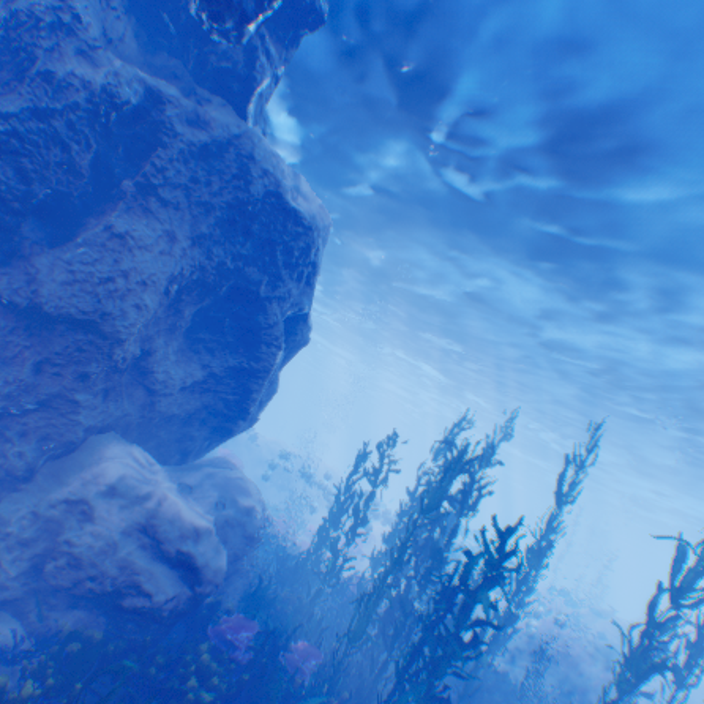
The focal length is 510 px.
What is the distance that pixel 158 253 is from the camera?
8883 millimetres

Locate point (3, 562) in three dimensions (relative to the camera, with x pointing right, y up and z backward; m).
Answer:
(-5.80, -3.52, -8.09)

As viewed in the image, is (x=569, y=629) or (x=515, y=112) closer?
(x=515, y=112)

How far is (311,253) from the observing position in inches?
451

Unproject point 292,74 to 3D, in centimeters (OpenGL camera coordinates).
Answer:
(-152, 695, -1313)

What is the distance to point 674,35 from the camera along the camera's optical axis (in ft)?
25.0

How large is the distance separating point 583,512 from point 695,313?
227ft

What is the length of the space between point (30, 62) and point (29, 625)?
9061 mm

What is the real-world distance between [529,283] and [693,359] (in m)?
5.42

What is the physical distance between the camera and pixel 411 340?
31947 mm

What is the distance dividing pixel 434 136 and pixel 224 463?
9663 millimetres

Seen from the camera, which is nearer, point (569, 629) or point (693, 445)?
point (693, 445)

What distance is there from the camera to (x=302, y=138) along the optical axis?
15.8 metres

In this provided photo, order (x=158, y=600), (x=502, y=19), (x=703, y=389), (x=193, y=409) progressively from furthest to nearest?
(x=703, y=389) > (x=193, y=409) > (x=502, y=19) > (x=158, y=600)

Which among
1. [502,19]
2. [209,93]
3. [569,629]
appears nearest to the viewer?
[502,19]

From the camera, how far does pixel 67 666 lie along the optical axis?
7502 mm

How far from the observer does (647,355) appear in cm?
1722

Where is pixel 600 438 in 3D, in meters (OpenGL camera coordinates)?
(14.72, -5.20, -30.11)

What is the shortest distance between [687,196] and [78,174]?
11231 mm

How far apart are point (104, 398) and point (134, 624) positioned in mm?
4011

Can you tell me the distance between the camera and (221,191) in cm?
971

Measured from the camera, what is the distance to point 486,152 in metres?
12.0

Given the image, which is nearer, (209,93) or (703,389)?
(209,93)
